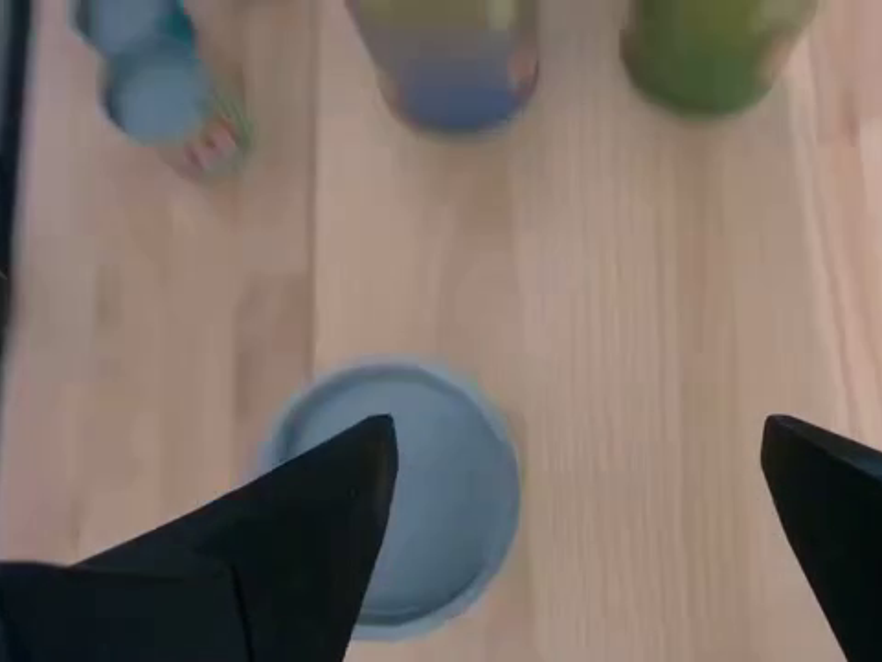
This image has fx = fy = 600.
Determine if the end effector, advanced 10 centimeters along its pointing direction, would still be short of the small blue-grey-topped can located at (x=118, y=28). Answer: yes
left or right of the jaws: the small blue-grey-topped can located at (x=118, y=28)
Answer in a sentence. Answer: The small blue-grey-topped can located at (x=118, y=28) is positioned to the gripper's left.
From the wrist camera's point of view, how high or low is the small blue-grey-topped can located at (x=118, y=28) relative to the gripper's aim? Answer in a sentence. Answer: In the gripper's frame, the small blue-grey-topped can located at (x=118, y=28) sits relative to its pointing line, up or down, at 10.8 centimeters up.
